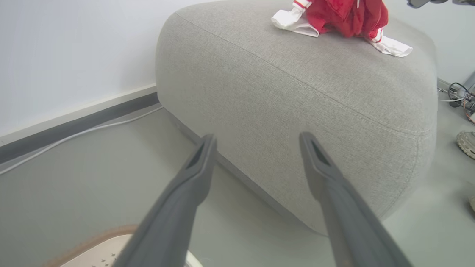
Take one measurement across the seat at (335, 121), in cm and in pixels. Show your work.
Physical size ≈ 54.6 cm
Edges: (157, 89), (436, 140)
Apparent size = √((436 − 157)² + (140 − 89)²) = 284 px
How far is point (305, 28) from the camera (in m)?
0.388
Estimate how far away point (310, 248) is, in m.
0.461
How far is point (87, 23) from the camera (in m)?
0.437
